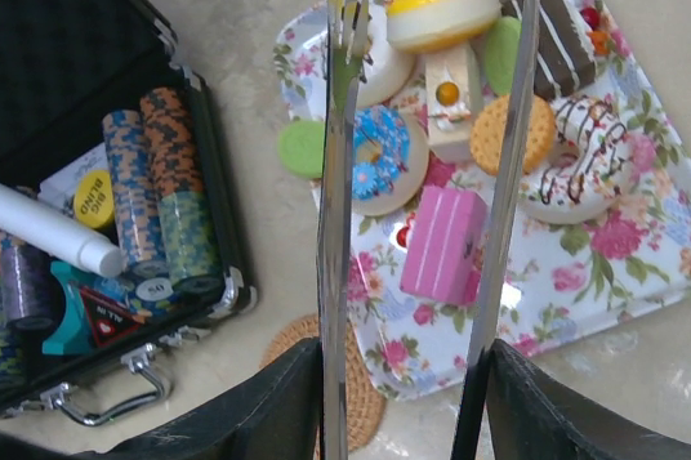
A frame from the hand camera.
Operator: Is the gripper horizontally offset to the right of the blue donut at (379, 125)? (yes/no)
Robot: yes
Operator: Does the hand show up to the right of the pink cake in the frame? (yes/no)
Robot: no
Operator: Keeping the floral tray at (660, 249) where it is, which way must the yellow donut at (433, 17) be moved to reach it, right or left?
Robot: right
